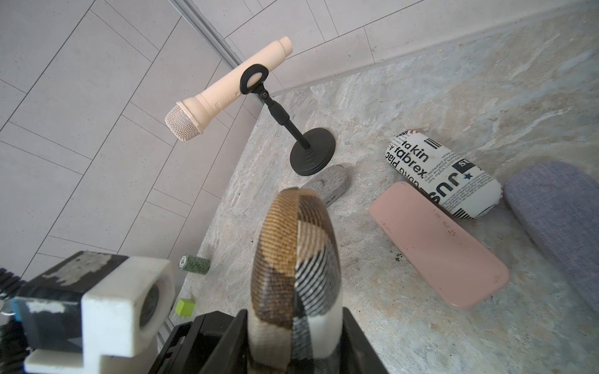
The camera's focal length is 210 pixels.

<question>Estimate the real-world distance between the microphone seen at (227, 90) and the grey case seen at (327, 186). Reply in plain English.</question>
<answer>Looks like 9.0 in.</answer>
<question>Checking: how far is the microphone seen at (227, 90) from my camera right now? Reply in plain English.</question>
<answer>Around 12.9 in.</answer>
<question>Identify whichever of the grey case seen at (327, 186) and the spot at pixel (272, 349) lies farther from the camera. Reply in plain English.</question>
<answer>The grey case seen at (327, 186) is the more distant one.</answer>
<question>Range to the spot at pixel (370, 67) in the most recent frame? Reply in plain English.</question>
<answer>I'd estimate 19.4 in.</answer>
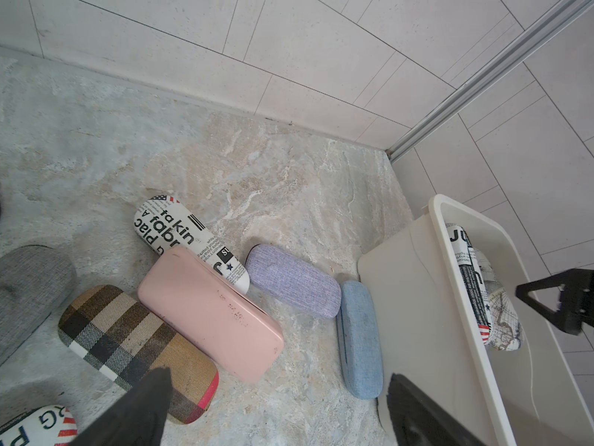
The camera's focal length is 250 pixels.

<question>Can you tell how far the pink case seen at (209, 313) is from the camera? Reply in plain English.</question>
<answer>10.1 in from the camera.</answer>
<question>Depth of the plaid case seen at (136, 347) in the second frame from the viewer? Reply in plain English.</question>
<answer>8.6 in or so.</answer>
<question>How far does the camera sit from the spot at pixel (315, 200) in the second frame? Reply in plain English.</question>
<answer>The spot at pixel (315, 200) in the second frame sits about 19.1 in away.</answer>
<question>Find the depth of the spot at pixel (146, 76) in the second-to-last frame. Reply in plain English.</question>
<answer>Depth: 21.7 in.</answer>
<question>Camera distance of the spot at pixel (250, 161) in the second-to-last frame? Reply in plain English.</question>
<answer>Roughly 26.2 in.</answer>
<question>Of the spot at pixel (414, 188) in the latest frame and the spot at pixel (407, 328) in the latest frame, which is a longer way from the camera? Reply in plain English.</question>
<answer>The spot at pixel (414, 188) in the latest frame is further.</answer>
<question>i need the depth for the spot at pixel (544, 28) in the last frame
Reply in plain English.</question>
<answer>The camera is 20.5 in from the spot at pixel (544, 28) in the last frame.</answer>
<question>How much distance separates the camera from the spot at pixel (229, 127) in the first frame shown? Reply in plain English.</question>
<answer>29.0 in from the camera.</answer>
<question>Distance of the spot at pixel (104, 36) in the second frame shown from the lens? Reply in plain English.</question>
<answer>That's 13.4 in.</answer>
